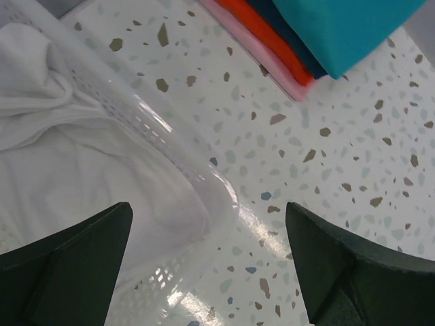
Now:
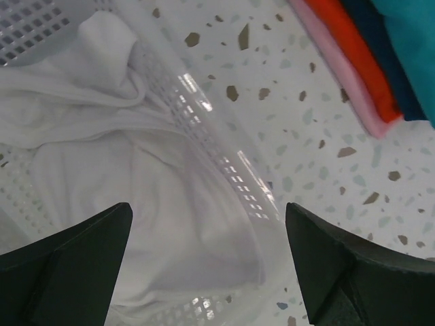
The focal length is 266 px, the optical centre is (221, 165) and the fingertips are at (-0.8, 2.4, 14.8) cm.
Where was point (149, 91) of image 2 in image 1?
[77, 90]
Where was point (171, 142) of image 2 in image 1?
[110, 135]
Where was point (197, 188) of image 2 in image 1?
[141, 170]
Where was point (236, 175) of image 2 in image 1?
[176, 153]
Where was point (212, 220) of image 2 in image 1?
[161, 196]
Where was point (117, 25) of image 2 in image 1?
[30, 32]
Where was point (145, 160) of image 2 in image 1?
[88, 155]
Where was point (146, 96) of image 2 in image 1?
[74, 93]
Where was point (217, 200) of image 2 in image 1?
[161, 177]
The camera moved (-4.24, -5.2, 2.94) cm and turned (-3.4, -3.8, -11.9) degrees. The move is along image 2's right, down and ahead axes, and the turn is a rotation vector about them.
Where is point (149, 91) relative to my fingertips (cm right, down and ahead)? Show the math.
In image 1: (77, 90)
Lens distortion: small
Without the rotation = (77, 90) rotated by (3.4, 3.8, 11.9) degrees = (116, 49)
Shift in y = 49 - 91 = -42 px
Pixels from centre = 49 - 165 = -116 px
Depth = (focal length * move down - pixels from centre * move ahead) / shift = (266 * (-5.2) - (-116) * 2.94) / (-42) = (-1383.2 - (-341.04)) / (-42) = -1042.16 / (-42) = 24.8 cm
Right of the camera = (x - centre x) * depth / focal length = (149 - 221) * 24.8 / 266 = -6.7 cm
Down from the camera = (y - centre y) * depth / focal length = (91 - 165) * 24.8 / 266 = -6.9 cm
From the fingertips = (right, down, depth) - fingertips = (-6.7, -6.9, 24.8) - (-0.8, 2.4, 14.8) = (-5.9, -9.3, 10.0) cm
Would closing now pinch that exact spot? no
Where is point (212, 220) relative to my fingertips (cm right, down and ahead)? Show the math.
In image 1: (161, 196)
Lens distortion: small
Without the rotation = (161, 196) rotated by (3.4, 3.8, 11.9) degrees = (176, 169)
Shift in y = 169 - 220 = -51 px
Pixels from centre = 169 - 165 = 4 px
Depth = (focal length * move down - pixels from centre * move ahead) / shift = (266 * (-5.2) - 4 * 2.94) / (-51) = (-1383.2 - 11.76) / (-51) = -1394.96 / (-51) = 27.4 cm
Right of the camera = (x - centre x) * depth / focal length = (212 - 221) * 27.4 / 266 = -0.9 cm
Down from the camera = (y - centre y) * depth / focal length = (220 - 165) * 27.4 / 266 = 5.7 cm
From the fingertips = (right, down, depth) - fingertips = (-0.9, 5.7, 27.4) - (-0.8, 2.4, 14.8) = (-0.1, 3.3, 12.6) cm
Would closing now pinch that exact spot? no
